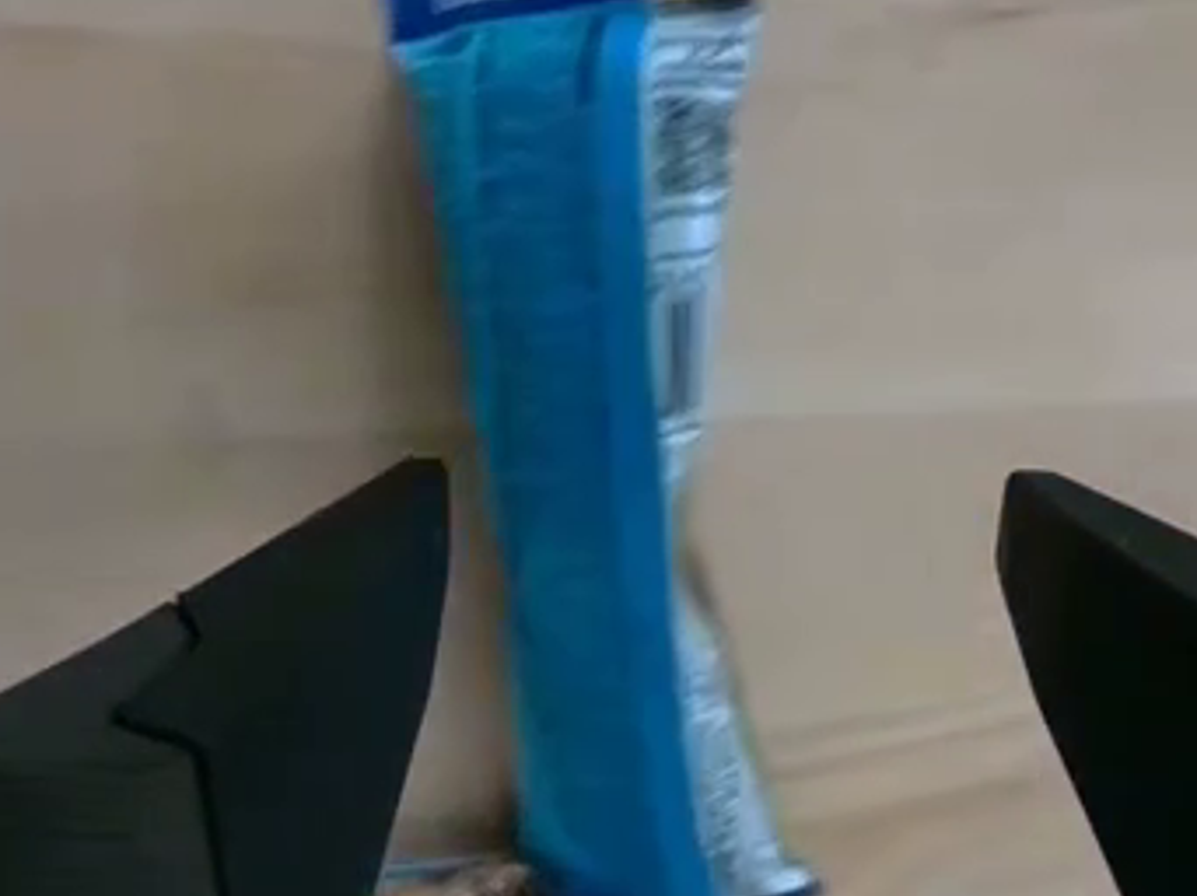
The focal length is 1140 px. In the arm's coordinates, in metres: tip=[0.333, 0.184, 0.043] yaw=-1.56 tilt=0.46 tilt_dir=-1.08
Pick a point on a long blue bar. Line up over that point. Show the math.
Long blue bar: pixel (565, 390)
Spot straight below the gripper: (674, 481)
Offset right in the image: about -0.011 m
Offset up in the image: about 0.010 m
Image right, in the arm's axes = (cos(yaw), sin(yaw)) = (cos(-1.56), sin(-1.56)) = (0.011, -1.000)
Image up, in the arm's axes = (-sin(yaw), cos(yaw)) = (1.000, 0.011)
Move = offset right * image right + offset up * image up = -0.011 * (0.011, -1.000) + 0.010 * (1.000, 0.011) = (0.010, 0.011) m
Goal = tip + move = (0.333, 0.184) + (0.010, 0.011) = (0.343, 0.195) m
Length of the move = sqrt(0.010^2 + 0.011^2) = 0.015 m
Lined up to begin with (within 0.02 m)? 0.015 < 0.02, so yes
